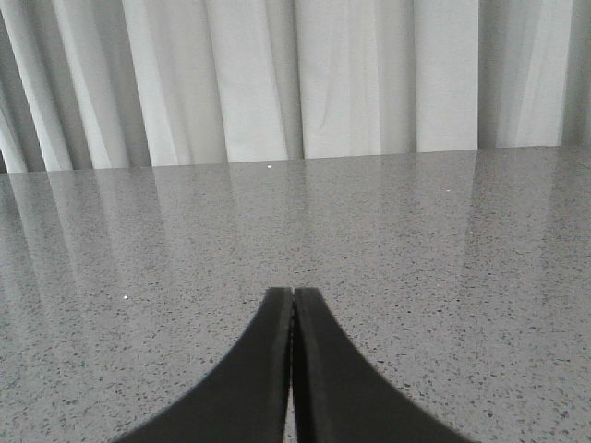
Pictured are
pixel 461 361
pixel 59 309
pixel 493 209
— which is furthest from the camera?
pixel 493 209

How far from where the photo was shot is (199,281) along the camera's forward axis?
1.310 feet

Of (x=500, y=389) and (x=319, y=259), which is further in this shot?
(x=319, y=259)

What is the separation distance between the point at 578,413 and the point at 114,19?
2.474 ft

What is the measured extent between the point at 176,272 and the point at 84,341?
0.345 ft

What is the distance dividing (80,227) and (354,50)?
1.489ft

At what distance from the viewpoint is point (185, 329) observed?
333mm

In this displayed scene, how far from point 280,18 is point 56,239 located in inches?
17.36

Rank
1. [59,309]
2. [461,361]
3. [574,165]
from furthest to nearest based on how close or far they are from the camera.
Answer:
[574,165], [59,309], [461,361]

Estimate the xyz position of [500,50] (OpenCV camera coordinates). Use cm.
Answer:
(31.1, -23.9, 68.4)

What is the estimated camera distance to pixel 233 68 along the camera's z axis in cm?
71.0

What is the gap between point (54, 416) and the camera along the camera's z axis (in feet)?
0.865

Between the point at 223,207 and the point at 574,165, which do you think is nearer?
the point at 223,207

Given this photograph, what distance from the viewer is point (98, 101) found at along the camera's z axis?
747 millimetres

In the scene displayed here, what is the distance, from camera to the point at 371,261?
41.0 cm

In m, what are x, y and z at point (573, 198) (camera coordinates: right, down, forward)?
(0.317, -0.014, 0.517)

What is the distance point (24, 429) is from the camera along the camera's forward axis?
0.256 meters

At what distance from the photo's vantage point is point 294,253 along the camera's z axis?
1.432 ft

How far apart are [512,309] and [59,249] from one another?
1.412ft

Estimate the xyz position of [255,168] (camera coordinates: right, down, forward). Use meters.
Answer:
(-0.059, -0.067, 0.720)

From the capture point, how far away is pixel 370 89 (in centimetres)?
70.8

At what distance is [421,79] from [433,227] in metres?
0.320

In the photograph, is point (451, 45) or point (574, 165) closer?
point (574, 165)
